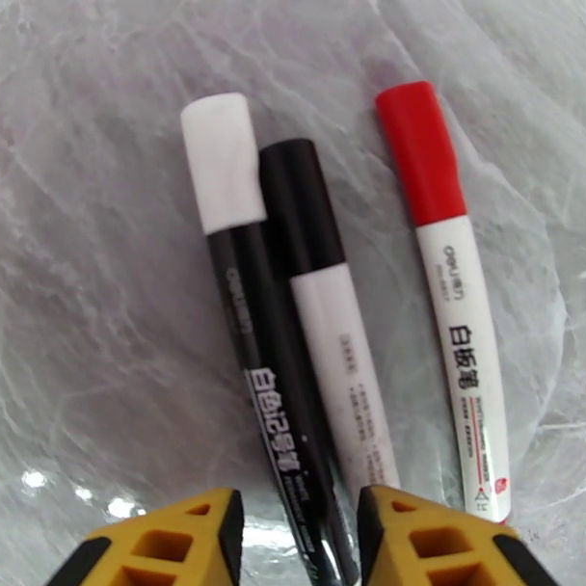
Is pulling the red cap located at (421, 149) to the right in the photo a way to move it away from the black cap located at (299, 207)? yes
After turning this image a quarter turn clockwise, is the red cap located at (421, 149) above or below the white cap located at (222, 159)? below
